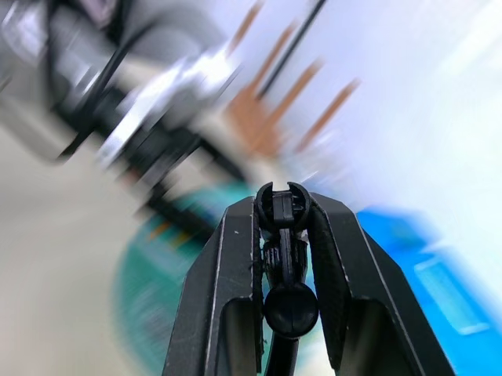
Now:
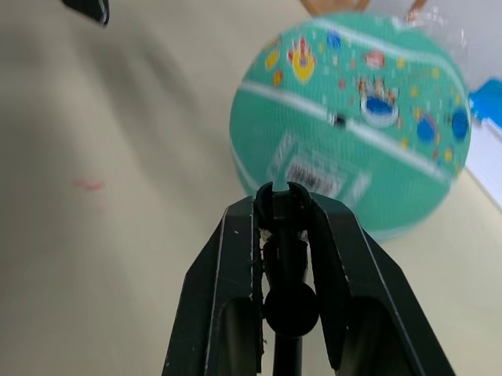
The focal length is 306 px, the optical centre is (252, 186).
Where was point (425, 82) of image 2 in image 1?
hidden
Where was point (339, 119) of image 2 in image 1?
hidden
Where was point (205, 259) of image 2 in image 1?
on the gripper
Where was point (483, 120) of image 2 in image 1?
hidden
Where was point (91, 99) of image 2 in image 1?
out of view
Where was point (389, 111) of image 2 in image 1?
hidden
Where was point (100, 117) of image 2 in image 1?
out of view
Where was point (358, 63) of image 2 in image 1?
hidden
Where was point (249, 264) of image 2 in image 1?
on the gripper
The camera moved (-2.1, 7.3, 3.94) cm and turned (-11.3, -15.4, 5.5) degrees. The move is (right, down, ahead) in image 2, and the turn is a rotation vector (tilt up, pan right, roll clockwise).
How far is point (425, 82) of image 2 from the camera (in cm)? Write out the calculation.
Match in image 1: hidden, so can't triangulate
Estimated depth: about 18.3 cm
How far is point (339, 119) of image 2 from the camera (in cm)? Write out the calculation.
Match in image 1: hidden, so can't triangulate
Estimated depth: about 17.5 cm
